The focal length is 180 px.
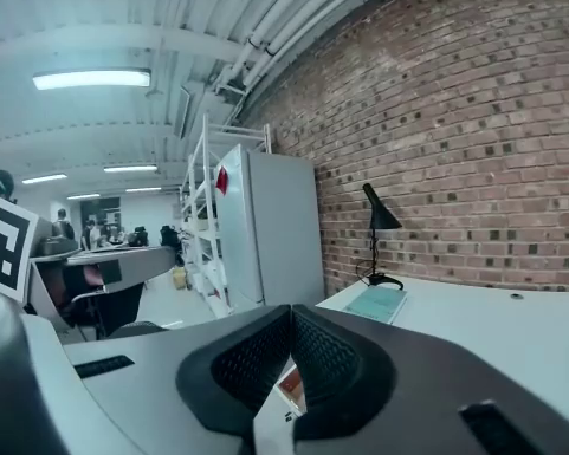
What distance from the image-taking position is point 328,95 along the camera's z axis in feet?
3.39

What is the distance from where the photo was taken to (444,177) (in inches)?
24.10

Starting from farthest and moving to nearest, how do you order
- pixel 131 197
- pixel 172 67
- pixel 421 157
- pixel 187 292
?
pixel 131 197
pixel 187 292
pixel 172 67
pixel 421 157

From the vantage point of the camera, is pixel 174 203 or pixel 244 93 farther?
pixel 174 203

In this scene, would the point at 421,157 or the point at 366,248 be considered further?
the point at 366,248

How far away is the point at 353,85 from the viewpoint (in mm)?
870

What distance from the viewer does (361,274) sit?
1.06 m

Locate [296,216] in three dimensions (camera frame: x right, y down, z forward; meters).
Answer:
(0.072, -0.064, 1.082)

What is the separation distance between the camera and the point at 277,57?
111.5cm

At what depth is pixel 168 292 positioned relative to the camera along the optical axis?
8.888 ft

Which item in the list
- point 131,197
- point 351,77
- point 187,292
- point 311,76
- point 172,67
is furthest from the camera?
point 131,197

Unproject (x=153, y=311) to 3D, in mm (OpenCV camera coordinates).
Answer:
(-1811, 1174, 2060)

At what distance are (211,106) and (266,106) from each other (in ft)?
2.47

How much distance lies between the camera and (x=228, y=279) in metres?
1.25

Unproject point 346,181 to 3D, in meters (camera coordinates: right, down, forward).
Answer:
(0.387, -0.289, 1.058)

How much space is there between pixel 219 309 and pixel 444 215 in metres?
2.12

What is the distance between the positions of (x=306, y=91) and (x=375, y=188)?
962mm

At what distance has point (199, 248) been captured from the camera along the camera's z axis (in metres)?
2.07

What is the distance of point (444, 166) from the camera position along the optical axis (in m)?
0.60

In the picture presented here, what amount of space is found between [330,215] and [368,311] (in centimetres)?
75.0

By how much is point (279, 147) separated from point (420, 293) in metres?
1.53

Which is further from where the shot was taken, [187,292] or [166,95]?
[187,292]

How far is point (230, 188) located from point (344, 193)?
70.3cm
